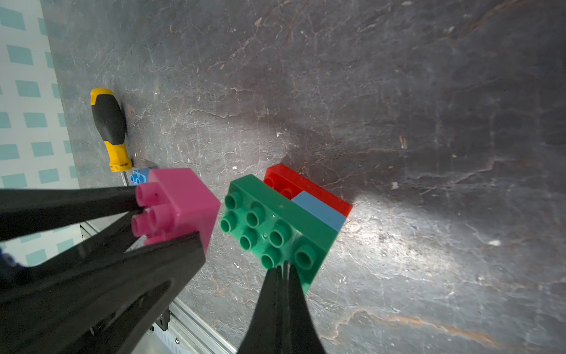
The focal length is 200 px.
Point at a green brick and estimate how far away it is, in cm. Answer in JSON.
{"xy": [274, 229], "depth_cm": 9.9}
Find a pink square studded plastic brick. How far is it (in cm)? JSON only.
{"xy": [179, 203], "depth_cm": 8.3}
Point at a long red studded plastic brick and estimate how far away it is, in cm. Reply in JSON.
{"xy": [281, 178], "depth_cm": 14.3}
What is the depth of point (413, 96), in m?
0.110
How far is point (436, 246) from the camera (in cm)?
11.8
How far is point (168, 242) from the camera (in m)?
0.079
